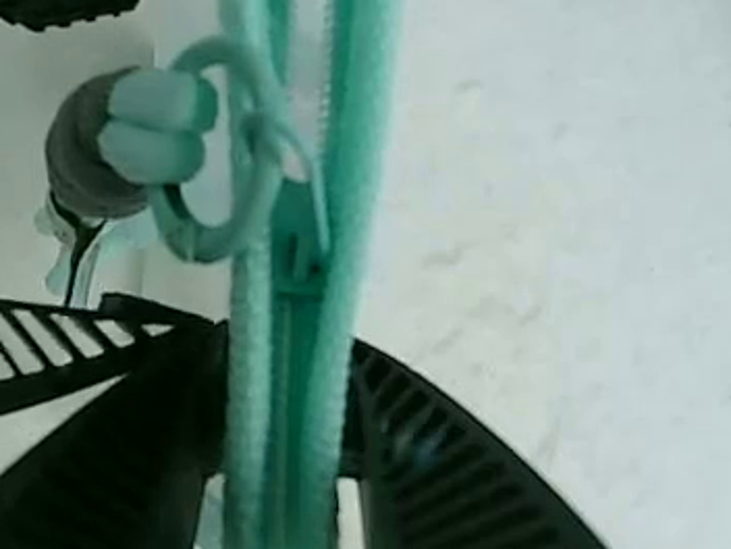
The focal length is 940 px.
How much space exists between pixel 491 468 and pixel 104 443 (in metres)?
0.044

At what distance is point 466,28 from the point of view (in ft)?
1.097

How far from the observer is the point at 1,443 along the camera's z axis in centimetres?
28.7

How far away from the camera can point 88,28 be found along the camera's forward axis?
0.292 m

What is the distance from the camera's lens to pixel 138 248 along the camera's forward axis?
29.5cm

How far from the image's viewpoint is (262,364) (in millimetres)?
116

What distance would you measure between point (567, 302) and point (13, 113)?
0.202 metres

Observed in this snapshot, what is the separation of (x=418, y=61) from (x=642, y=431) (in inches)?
6.21

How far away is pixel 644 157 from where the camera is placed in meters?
0.357

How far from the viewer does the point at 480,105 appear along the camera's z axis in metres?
0.337

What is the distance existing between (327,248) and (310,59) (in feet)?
0.694

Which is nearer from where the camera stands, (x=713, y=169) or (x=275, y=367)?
(x=275, y=367)

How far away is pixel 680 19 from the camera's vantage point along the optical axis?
361mm

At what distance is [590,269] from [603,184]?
0.032m

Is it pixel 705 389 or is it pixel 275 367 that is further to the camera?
pixel 705 389

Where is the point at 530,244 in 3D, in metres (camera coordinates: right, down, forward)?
(0.059, -0.011, 0.344)

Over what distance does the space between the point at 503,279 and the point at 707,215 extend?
87 millimetres

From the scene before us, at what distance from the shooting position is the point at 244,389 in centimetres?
11.6

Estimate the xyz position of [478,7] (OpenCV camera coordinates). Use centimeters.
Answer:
(4.1, -9.6, 33.6)

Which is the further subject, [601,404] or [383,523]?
[601,404]

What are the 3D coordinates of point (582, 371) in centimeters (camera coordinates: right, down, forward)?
(7.8, 3.4, 35.1)
